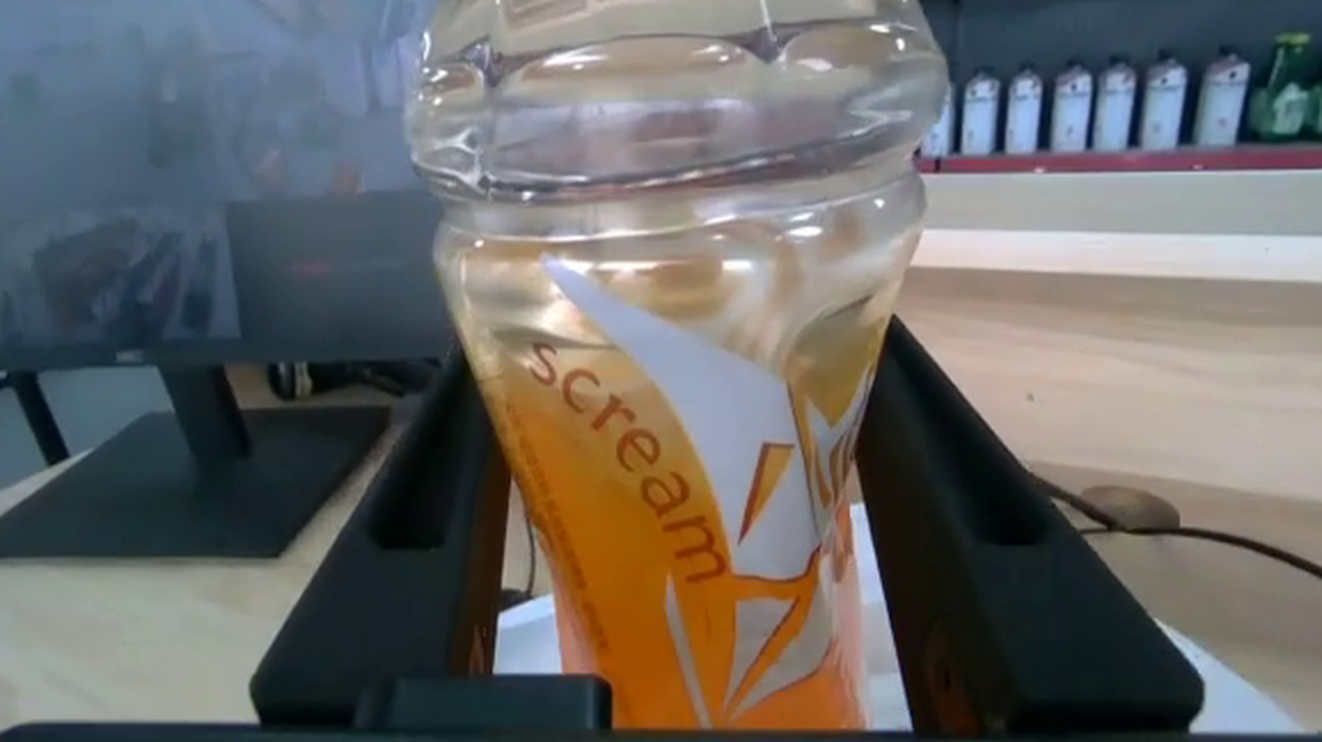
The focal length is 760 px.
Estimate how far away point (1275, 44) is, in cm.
151.5
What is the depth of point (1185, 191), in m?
0.36
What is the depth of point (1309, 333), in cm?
38.4
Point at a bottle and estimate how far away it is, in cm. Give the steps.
Pixel: (1075, 79)
Edges: (1067, 151), (1077, 62)
Apparent span = √((1077 - 1067)² + (151 - 62)²) = 90 px
True span ≈ 18.2 cm
Depth = focal length × true span / apparent span = 760 × 18.2 / 90 = 153.7 cm
